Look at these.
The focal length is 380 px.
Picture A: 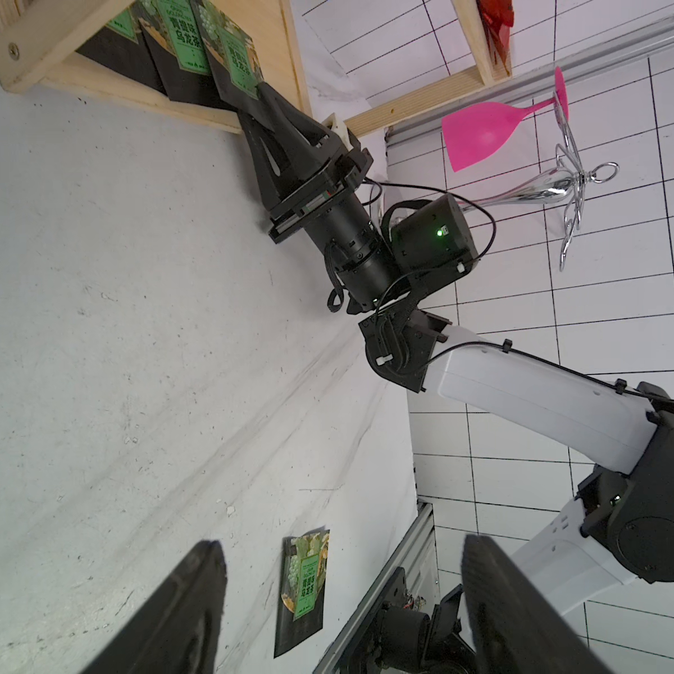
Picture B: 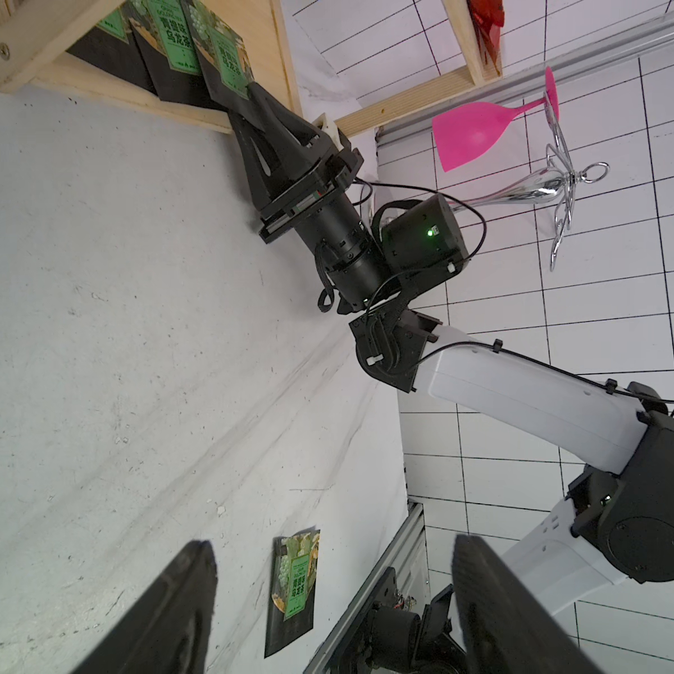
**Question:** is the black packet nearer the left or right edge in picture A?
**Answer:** left

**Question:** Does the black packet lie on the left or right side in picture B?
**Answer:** left

